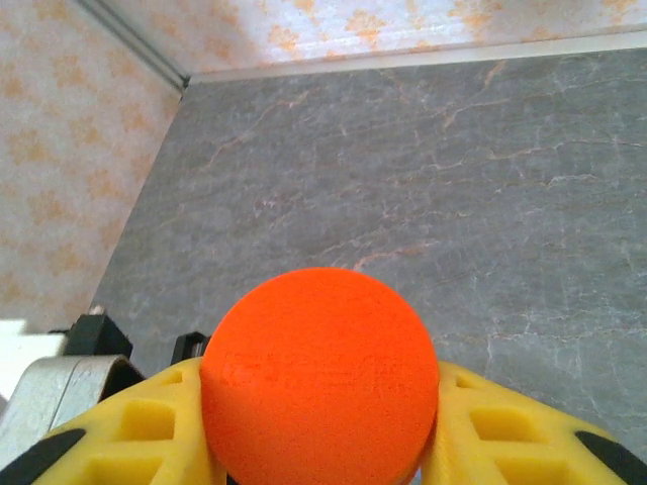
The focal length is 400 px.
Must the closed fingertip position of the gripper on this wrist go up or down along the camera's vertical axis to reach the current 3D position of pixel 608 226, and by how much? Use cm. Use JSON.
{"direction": "up", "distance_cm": 4.6}

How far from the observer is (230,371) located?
78 millimetres

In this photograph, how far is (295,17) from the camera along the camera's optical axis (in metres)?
0.560

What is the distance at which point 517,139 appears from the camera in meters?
0.421

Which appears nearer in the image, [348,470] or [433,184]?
[348,470]

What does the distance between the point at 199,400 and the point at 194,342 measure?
115 mm

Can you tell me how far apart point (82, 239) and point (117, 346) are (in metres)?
0.673

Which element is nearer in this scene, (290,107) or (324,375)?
(324,375)

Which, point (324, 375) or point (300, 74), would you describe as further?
point (300, 74)

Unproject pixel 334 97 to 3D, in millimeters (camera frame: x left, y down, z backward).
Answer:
(-9, -203, -564)

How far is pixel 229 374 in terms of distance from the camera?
0.077 metres

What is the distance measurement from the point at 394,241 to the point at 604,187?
0.205 metres

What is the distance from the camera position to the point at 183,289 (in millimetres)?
562

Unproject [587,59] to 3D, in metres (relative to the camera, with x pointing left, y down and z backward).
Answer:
(-0.278, -0.193, -0.418)

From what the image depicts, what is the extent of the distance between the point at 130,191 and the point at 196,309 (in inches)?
13.81

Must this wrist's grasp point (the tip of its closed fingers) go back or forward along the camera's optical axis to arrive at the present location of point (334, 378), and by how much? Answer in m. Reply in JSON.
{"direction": "back", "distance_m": 0.018}

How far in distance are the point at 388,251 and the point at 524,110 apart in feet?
0.699

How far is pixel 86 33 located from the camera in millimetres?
651

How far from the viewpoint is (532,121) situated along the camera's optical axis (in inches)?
16.56

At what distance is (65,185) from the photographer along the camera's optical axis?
657 mm

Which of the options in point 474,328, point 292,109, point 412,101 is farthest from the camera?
point 292,109

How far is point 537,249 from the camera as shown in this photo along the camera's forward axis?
1.225 ft

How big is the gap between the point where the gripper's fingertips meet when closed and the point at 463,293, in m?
0.325

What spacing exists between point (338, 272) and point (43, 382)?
8.1cm

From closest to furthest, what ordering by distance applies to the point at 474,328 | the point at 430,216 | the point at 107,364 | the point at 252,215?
the point at 107,364, the point at 474,328, the point at 430,216, the point at 252,215

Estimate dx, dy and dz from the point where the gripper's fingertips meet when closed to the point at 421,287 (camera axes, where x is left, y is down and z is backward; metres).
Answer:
(-0.097, 0.015, -0.317)

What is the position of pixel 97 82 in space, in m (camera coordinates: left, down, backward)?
(0.398, -0.271, -0.677)
